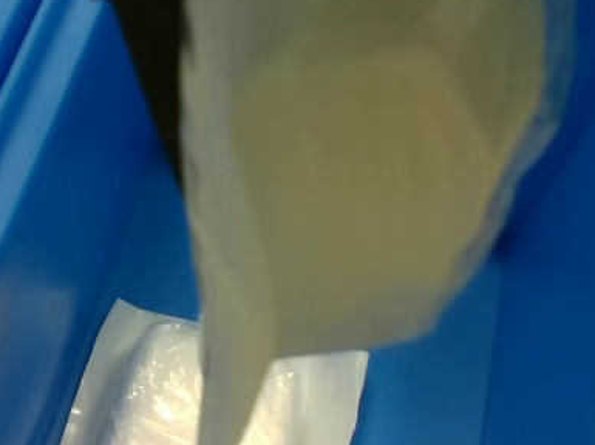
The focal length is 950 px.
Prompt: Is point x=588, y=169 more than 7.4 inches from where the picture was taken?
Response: yes

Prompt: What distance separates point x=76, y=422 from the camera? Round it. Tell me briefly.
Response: Depth: 11 inches.

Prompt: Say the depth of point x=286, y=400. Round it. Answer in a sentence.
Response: Its depth is about 11 inches.

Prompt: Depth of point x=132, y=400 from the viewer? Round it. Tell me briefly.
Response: Approximately 10 inches.

